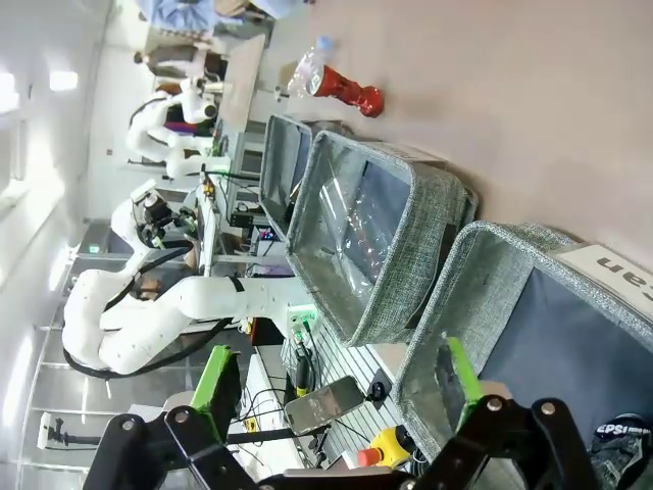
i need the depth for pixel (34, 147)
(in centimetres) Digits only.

273.4

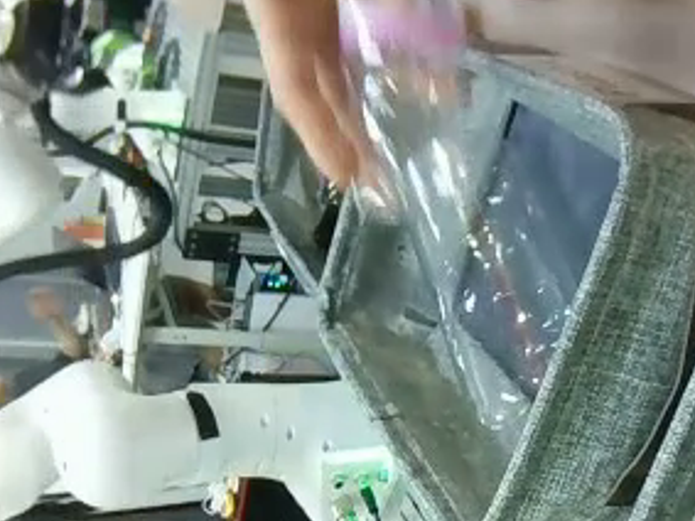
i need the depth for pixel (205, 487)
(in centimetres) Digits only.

100.0

